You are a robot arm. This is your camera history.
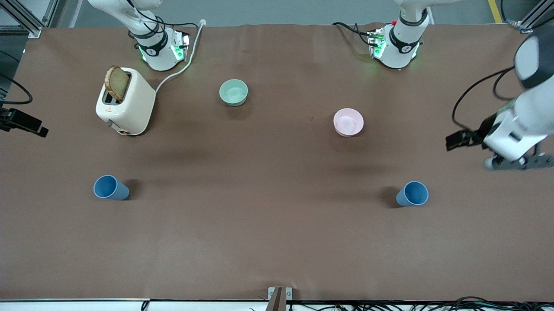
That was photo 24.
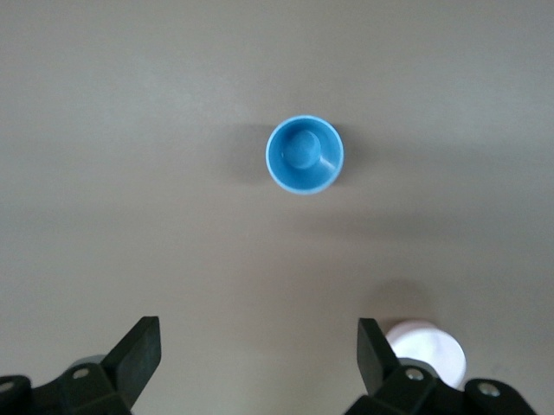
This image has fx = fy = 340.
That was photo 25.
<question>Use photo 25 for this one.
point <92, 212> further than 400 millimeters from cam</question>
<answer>yep</answer>
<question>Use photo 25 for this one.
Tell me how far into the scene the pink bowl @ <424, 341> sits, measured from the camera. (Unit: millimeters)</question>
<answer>about 521 millimeters</answer>
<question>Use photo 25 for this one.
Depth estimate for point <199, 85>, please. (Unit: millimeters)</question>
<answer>about 447 millimeters</answer>
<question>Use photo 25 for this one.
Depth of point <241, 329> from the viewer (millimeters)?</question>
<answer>about 534 millimeters</answer>
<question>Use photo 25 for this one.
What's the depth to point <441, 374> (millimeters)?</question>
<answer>about 523 millimeters</answer>
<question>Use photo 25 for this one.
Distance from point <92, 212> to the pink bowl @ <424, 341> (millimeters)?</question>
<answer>about 544 millimeters</answer>
